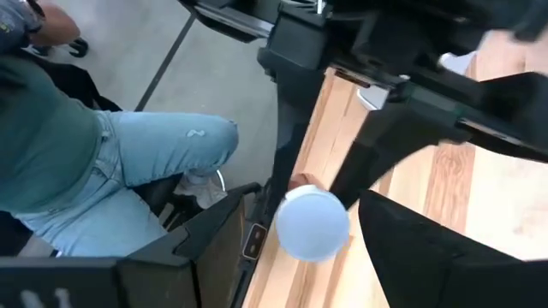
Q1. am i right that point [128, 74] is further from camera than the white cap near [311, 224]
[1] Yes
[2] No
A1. 1

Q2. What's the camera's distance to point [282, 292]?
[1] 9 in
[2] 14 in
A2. 2

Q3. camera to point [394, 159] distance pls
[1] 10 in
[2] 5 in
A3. 2

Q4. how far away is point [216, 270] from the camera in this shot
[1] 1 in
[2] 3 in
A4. 2

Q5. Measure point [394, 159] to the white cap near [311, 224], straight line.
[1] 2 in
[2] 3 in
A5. 1

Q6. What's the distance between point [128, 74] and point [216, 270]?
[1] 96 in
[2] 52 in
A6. 1

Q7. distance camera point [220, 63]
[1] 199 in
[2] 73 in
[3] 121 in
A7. 2

